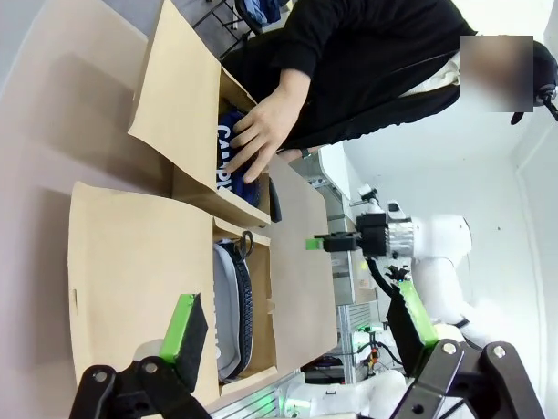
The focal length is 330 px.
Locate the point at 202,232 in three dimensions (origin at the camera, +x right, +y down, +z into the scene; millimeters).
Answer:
(-97, 29, 412)

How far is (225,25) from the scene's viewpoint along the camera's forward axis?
7.302 ft

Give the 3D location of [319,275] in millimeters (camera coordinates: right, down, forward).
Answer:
(137, 222, 1101)

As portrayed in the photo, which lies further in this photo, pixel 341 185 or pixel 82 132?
pixel 341 185

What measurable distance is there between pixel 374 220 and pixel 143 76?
0.507 m

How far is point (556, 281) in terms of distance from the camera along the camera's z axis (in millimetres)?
2089

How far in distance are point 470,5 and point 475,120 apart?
1.140 metres

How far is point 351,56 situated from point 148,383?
2.593ft

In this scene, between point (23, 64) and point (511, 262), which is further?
point (511, 262)

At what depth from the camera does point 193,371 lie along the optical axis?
0.357 ft

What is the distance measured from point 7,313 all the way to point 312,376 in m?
2.385

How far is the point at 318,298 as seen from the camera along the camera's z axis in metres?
1.047

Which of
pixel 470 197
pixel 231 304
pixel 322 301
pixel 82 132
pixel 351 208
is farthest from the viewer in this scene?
pixel 470 197

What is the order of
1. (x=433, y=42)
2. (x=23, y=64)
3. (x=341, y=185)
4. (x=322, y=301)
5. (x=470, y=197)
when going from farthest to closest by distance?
(x=470, y=197), (x=341, y=185), (x=322, y=301), (x=433, y=42), (x=23, y=64)

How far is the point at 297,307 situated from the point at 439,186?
292.1cm

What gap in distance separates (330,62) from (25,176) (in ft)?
2.275

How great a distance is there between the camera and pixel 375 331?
2180mm

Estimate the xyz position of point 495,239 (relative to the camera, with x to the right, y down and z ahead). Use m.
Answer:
(2.126, 0.293, 2.760)

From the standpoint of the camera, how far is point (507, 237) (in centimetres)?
270.6

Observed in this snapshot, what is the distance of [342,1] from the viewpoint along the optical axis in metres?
0.583

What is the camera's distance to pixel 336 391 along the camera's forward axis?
965mm

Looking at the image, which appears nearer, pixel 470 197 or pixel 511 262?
pixel 511 262

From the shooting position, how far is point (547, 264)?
2.264 m
